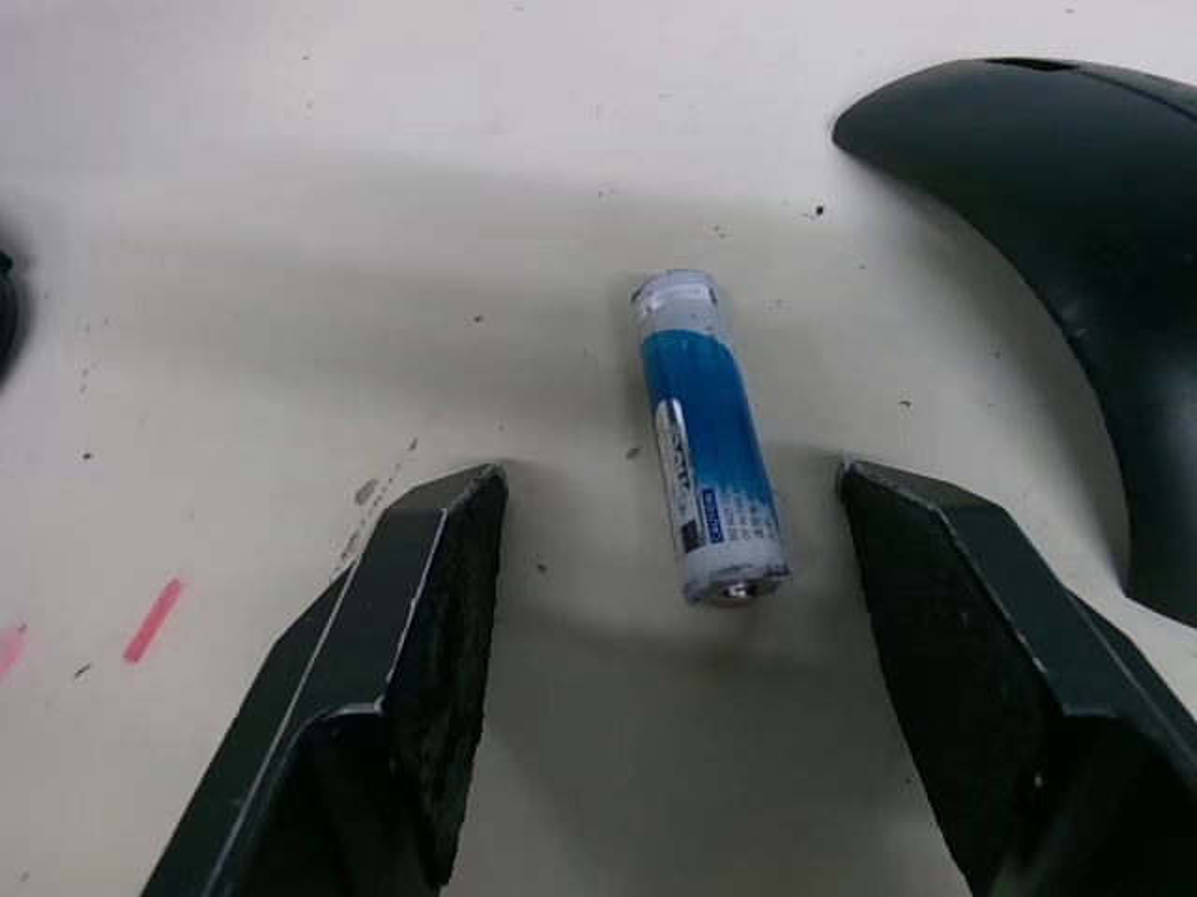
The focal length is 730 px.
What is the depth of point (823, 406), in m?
0.109
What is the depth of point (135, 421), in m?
0.112
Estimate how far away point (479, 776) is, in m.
0.084
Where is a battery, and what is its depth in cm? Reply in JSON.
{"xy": [730, 550], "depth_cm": 8.8}
